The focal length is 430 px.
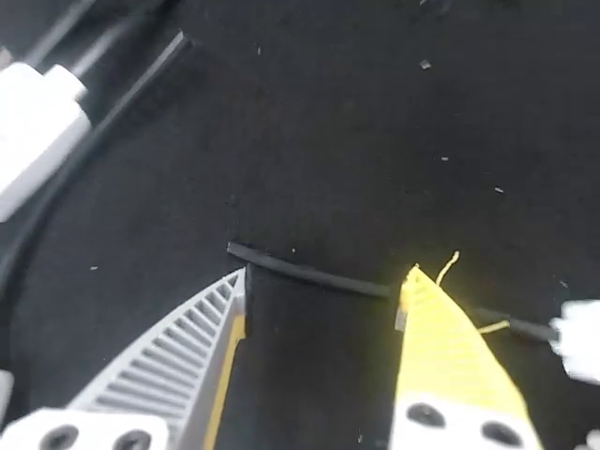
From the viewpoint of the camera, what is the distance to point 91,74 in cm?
17.1

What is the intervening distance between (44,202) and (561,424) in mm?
215

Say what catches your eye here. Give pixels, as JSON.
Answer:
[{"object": "thin black cord", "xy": [300, 272]}]

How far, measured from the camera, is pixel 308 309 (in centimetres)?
16.3

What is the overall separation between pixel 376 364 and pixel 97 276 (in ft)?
0.355

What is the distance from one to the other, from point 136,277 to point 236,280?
59 millimetres

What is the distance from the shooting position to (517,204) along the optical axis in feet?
0.602

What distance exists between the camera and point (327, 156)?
0.580 ft

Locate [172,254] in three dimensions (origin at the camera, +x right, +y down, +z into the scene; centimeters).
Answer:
(-4.4, 1.3, 16.0)

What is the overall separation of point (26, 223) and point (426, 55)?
6.98 inches

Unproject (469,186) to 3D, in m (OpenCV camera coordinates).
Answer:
(0.077, -0.014, 0.182)

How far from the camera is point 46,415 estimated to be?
2.81 inches

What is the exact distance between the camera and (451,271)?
0.569ft

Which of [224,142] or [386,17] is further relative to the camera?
[386,17]

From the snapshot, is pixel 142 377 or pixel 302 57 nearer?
pixel 142 377

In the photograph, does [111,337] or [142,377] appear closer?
[142,377]

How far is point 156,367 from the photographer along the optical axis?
8.7 cm

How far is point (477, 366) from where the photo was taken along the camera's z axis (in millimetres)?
86
